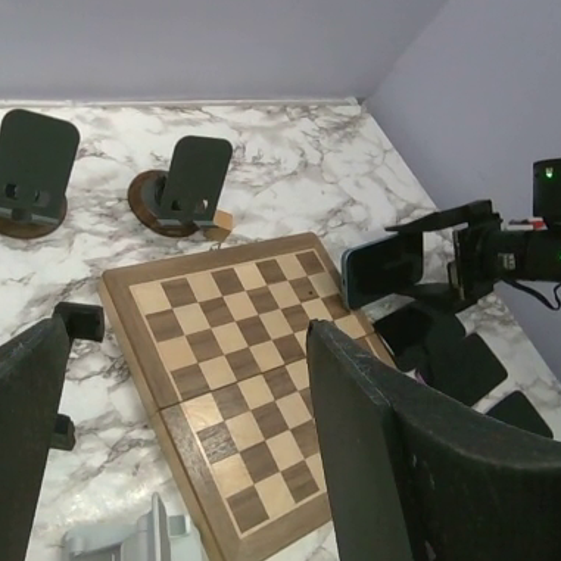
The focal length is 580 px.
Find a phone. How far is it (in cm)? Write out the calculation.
Position in the image: (385, 265)
Edge pixels: (382, 231), (382, 296)
Span in the image = 296 - 231 = 65 px
True span ≈ 7.8 cm
Depth = focal length × true span / span in the image = 580 × 7.8 / 65 = 69.6 cm
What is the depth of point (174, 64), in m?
0.731
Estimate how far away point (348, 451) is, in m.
0.110
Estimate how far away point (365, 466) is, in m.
0.097
